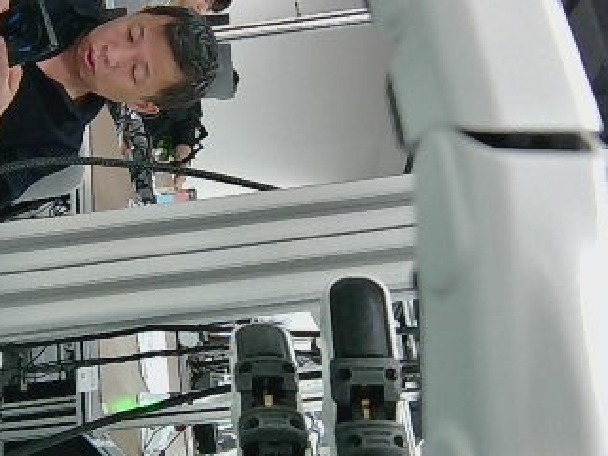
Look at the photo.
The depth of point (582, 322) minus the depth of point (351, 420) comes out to -14.7 centimetres.
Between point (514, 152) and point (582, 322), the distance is 1.7 centimetres.
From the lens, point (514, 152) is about 8.5 centimetres away.
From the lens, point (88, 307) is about 44.7 centimetres away.
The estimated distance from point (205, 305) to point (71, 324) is 7.1 centimetres.
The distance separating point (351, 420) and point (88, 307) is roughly 25.3 centimetres.
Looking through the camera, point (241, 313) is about 45.9 centimetres away.
